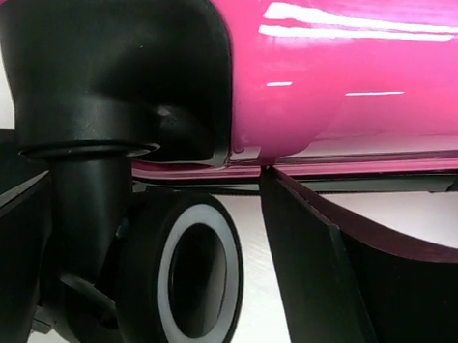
Fingertips: closer than 3 cm to the caster wheel at (179, 279)? Write 1 for yes and 0 for no.
=> 0
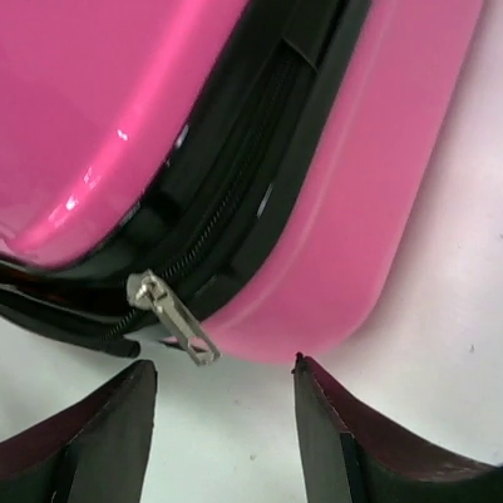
Fingertips: closer than 4.2 cm to the zipper track? Write 1 for yes and 0 for no.
=> 0
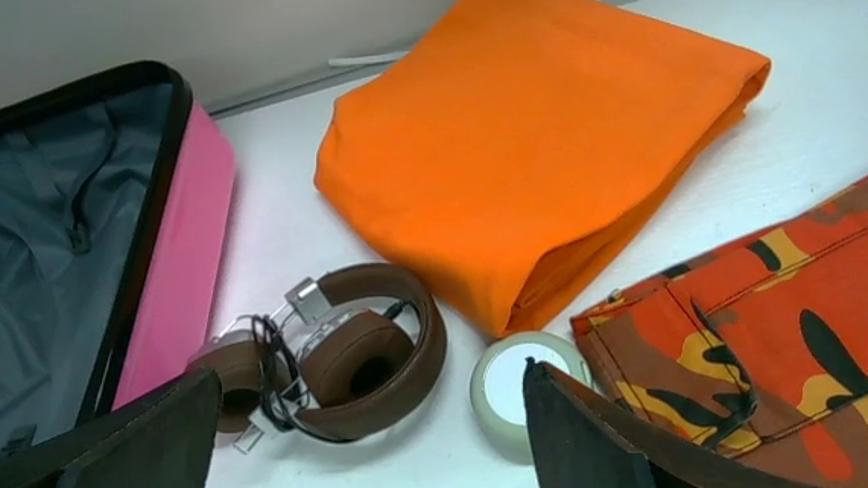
Fingertips: closer than 13 cm to the camo garment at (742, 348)? Write 1 for yes and 0 for no.
=> 0
